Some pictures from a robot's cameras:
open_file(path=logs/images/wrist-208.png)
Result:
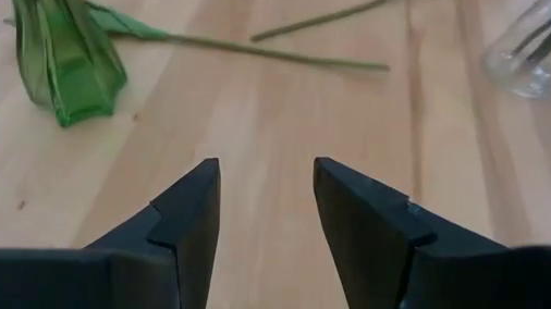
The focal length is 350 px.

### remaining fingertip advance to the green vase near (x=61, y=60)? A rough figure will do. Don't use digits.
Eleven centimetres.

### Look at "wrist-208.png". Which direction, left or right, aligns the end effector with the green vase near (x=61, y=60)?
Left.

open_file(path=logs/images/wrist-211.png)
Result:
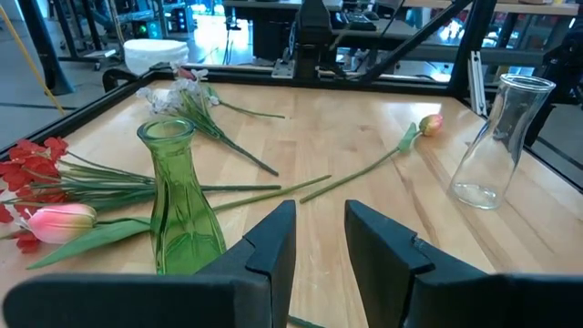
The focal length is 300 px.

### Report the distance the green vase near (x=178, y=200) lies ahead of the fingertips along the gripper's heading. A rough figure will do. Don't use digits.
Nine centimetres.

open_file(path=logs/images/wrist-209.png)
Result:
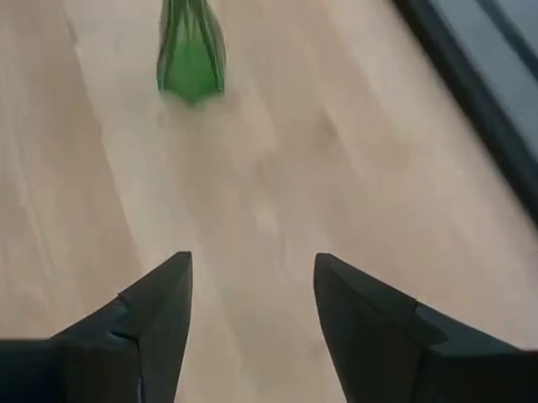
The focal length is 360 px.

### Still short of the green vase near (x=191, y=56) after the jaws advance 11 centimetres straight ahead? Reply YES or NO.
YES.

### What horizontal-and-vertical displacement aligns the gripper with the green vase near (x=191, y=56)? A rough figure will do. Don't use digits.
Left: four centimetres and up: six centimetres.

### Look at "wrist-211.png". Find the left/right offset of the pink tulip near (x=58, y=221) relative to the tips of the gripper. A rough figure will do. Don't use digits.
Left: twenty-one centimetres.

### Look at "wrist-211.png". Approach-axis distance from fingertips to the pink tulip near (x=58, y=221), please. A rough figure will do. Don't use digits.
Twelve centimetres.

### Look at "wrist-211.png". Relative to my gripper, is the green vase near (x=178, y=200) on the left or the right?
Left.

